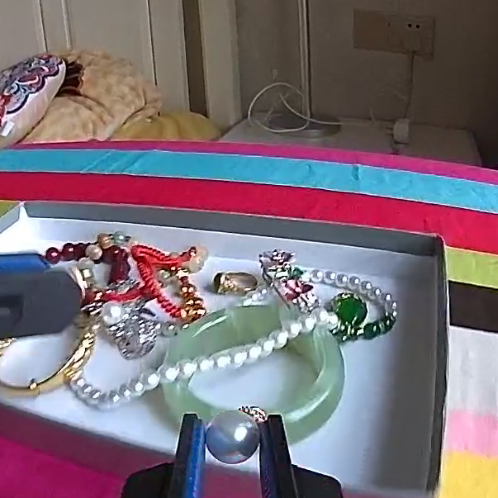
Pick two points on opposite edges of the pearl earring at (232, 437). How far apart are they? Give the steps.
Real size ≈ 1.3 cm
Edge pixels: (232, 410), (232, 465)
Size in the image = 465 − 410 = 55 px
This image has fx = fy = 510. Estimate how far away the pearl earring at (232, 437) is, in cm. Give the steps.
Depth = focal length × real size / size in the image = 510 × 1.3 / 55 = 12.1 cm
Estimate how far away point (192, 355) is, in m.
0.226
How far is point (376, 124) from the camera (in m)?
1.011
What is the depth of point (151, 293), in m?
0.247
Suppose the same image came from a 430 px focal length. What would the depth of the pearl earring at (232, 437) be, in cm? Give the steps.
Depth = focal length × real size / size in the image = 430 × 1.3 / 55 = 10.2 cm
